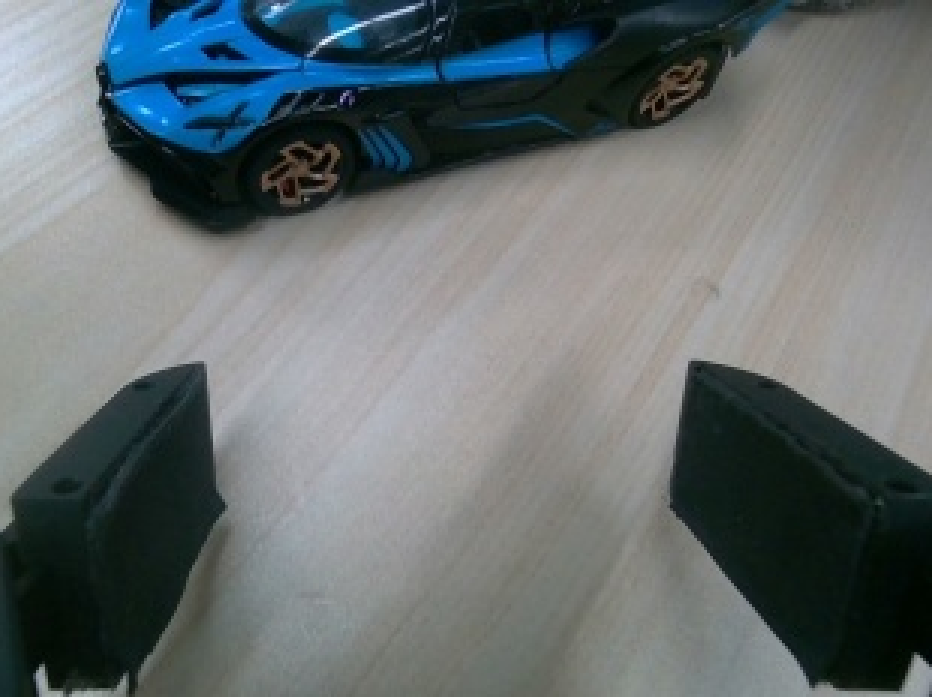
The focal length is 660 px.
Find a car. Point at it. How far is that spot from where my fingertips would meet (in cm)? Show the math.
Where the fingertips would meet: pixel (434, 404), depth: about 11.4 cm
Car: pixel (284, 100), depth: about 12.1 cm
Ahead = object depth - fingertip depth = 12.1 - 11.4 = 0.7 cm
Right of the fingertips: about -2.7 cm
Down from the fingertips: about -5.6 cm
Total distance = sqrt(ahead^2 + right^2 + down^2) = sqrt(0.7^2 + (-2.7)^2 + (-5.6)^2) = 6.3 cm
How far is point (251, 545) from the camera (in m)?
0.106
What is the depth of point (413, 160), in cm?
13.9
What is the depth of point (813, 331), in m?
0.136
